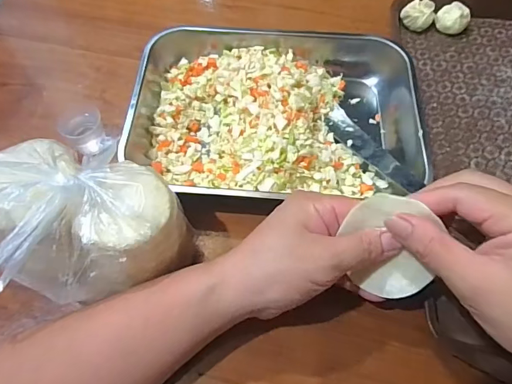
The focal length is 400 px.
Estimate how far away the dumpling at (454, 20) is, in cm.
43.4
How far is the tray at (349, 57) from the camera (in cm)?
37.9
